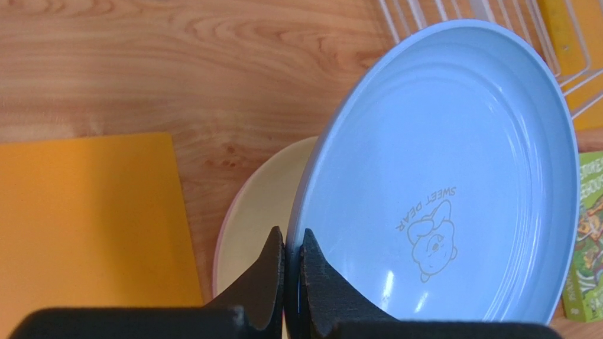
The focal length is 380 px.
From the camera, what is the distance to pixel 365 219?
0.528ft

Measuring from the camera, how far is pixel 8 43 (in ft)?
0.745

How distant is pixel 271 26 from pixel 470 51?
0.638 ft

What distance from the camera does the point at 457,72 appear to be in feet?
0.557

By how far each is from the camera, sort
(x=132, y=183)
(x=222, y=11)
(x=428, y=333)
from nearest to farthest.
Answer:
(x=428, y=333) < (x=132, y=183) < (x=222, y=11)

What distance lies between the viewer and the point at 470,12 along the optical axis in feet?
1.525

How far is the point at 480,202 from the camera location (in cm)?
19.2

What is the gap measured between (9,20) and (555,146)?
0.319 metres

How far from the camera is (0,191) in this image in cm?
20.9

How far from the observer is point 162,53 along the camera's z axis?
273 millimetres

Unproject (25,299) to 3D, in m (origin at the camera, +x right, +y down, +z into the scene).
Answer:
(-0.154, 0.073, 0.206)

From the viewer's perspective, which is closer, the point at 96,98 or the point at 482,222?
the point at 482,222

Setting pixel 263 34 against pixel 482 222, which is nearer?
pixel 482 222

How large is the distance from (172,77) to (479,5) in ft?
1.269

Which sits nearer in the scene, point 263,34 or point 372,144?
point 372,144

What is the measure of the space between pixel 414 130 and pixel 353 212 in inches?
1.79

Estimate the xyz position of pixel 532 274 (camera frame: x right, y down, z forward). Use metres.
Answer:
(0.124, 0.057, 0.204)

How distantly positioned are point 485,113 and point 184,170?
0.189 m

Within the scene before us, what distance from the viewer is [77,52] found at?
9.65 inches

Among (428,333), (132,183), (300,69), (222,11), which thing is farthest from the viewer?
(300,69)

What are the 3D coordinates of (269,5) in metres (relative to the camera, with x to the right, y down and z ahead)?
(-0.027, -0.136, 0.325)

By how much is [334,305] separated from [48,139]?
22.4cm

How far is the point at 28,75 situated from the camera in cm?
22.9
